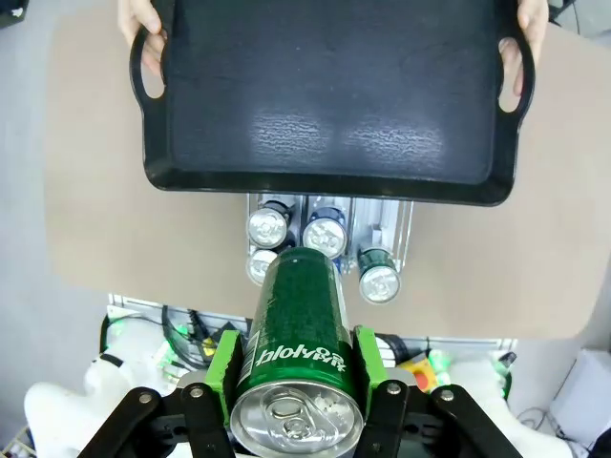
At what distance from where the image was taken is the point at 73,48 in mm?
506

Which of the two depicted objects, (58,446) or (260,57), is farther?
(58,446)

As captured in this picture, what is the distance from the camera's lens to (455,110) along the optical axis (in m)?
0.316

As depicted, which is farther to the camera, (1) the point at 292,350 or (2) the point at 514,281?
(2) the point at 514,281

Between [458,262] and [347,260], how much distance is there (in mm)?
193

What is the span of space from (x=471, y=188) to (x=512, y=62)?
0.144m

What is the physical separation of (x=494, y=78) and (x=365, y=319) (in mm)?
438

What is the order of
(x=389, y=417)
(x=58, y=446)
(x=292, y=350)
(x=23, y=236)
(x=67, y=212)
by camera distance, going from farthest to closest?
(x=23, y=236) → (x=67, y=212) → (x=58, y=446) → (x=292, y=350) → (x=389, y=417)

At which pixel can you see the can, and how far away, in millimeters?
[298, 334], 123 millimeters

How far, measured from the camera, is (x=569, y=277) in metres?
0.535

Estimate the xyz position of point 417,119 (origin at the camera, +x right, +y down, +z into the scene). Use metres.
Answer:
(0.112, -0.118, 0.324)

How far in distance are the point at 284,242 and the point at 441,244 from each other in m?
0.264

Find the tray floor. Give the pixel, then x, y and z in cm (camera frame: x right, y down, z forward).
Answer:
(334, 95), at (2.8, -14.1, 32.6)

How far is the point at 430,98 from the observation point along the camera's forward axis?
31.6 cm

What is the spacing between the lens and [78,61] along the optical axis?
51.3 centimetres

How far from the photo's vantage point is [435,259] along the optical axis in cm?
55.1

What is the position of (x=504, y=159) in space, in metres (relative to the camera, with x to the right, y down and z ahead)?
(0.202, -0.079, 0.310)

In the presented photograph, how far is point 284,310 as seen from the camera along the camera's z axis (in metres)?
0.143

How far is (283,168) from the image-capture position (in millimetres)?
353
